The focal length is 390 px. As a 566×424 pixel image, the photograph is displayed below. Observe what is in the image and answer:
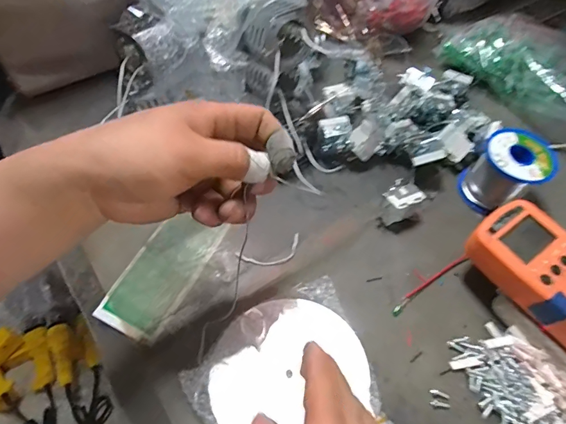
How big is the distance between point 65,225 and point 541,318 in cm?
34.0

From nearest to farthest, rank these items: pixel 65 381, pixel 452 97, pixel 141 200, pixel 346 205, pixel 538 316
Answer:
pixel 141 200 → pixel 538 316 → pixel 346 205 → pixel 452 97 → pixel 65 381

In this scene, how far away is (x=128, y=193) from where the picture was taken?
8.04 inches

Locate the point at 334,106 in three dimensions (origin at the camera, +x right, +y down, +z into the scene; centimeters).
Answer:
(5.5, -11.4, 42.2)

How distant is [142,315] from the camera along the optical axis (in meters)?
0.34

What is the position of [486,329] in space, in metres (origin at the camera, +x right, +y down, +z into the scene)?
(0.177, 0.102, 0.339)

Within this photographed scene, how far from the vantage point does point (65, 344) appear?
97.1 cm

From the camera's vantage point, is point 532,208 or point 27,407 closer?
point 532,208

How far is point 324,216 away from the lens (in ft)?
1.31

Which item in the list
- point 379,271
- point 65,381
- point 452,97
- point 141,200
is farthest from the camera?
point 65,381

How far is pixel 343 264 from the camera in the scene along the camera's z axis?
0.37 meters

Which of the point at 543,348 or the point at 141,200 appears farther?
the point at 543,348

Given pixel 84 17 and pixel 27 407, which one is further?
pixel 27 407

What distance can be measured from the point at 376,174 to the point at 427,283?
13.1 centimetres

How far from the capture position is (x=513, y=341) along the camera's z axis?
0.33 metres

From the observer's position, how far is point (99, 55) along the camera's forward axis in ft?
1.51

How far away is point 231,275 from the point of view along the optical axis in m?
0.35

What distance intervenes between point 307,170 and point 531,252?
0.22 metres

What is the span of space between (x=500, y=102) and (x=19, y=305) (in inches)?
47.54

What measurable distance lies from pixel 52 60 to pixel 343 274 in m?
0.39

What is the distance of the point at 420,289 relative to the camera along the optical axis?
14.10 inches

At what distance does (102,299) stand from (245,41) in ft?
0.86

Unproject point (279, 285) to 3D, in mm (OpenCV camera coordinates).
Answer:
(-3, 65, 348)
